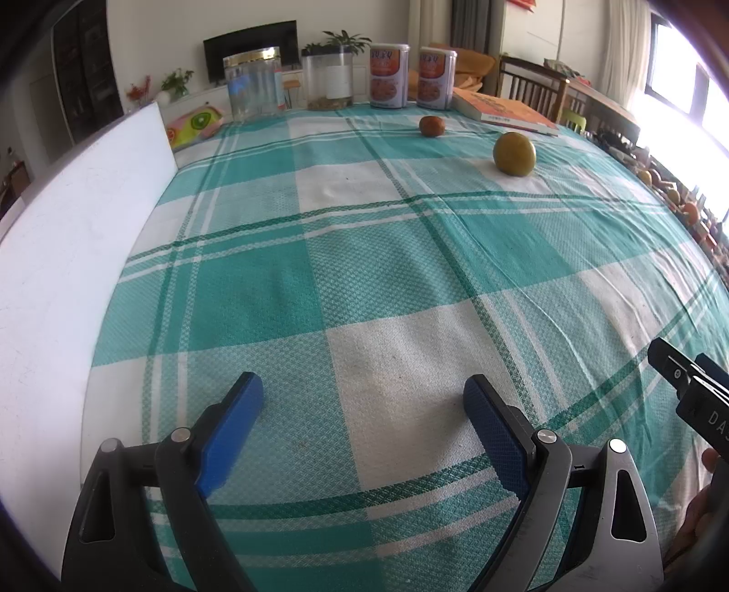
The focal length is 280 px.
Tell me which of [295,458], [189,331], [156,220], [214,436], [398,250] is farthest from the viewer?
[156,220]

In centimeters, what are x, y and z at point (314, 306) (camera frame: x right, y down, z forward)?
(-2.4, 0.2, 14.2)

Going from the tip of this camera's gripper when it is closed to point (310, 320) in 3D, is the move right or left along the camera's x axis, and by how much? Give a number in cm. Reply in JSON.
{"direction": "left", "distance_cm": 2.5}

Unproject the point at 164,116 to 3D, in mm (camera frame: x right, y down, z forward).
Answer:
(-1854, -1748, 1726)

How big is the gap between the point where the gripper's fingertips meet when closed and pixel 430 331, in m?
0.039

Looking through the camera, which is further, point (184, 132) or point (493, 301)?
point (184, 132)

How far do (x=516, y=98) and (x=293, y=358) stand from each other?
249.0cm

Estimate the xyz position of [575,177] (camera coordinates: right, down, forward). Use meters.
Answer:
(0.285, -0.165, 0.266)

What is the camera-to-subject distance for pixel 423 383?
0.383 ft

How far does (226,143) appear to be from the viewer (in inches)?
12.20

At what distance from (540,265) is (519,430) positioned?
135mm

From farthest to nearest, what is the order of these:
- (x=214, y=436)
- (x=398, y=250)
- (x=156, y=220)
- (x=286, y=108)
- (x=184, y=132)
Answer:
(x=286, y=108), (x=184, y=132), (x=156, y=220), (x=398, y=250), (x=214, y=436)

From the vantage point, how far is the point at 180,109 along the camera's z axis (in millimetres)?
1747

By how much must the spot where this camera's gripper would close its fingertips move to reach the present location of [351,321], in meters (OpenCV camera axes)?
(-0.004, -0.025, 0.006)

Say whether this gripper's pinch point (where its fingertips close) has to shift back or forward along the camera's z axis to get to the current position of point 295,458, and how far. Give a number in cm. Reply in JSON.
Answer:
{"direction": "back", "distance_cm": 3.3}

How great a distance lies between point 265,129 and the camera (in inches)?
13.04

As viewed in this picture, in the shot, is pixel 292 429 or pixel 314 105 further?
pixel 314 105

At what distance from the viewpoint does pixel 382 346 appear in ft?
0.421

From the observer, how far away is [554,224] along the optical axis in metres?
0.195

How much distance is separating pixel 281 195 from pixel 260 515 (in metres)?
0.214

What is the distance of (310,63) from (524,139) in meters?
0.344

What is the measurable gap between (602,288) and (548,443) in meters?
0.159

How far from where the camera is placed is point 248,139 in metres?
0.310

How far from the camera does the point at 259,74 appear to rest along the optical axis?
30.1cm

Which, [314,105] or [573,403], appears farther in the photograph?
[314,105]

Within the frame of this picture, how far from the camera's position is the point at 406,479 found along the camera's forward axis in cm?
9.1

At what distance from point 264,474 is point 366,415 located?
0.049 meters
